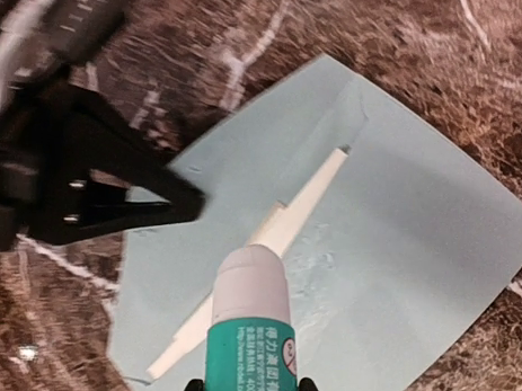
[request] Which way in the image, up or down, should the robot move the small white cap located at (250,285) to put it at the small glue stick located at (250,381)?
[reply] down
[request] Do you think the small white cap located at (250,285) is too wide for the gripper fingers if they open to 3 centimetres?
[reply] no
